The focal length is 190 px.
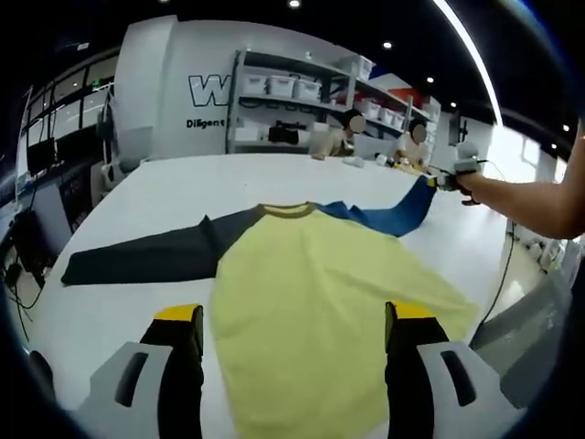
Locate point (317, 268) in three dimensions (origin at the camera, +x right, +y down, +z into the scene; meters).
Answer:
(0.030, 0.071, 0.276)

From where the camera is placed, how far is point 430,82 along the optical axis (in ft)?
9.186

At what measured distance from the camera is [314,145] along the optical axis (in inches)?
87.47

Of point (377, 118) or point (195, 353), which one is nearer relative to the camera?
point (195, 353)

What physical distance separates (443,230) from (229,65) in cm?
281.2

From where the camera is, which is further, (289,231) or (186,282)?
(289,231)

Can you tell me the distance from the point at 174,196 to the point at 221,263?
321 millimetres

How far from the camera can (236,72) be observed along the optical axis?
1884mm

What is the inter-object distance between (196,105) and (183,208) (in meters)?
2.346

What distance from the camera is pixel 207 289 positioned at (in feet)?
0.706

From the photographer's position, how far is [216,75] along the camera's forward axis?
1842 mm

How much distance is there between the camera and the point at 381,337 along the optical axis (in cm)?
17.6

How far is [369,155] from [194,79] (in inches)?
91.03

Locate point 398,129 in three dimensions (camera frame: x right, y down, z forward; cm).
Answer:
(182.3, -161.0, 285.0)

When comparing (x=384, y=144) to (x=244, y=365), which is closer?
(x=244, y=365)

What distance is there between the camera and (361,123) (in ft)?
5.941

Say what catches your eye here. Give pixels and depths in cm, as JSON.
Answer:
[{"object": "big white table", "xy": [137, 183], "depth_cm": 51.1}]

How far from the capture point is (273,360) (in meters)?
0.148
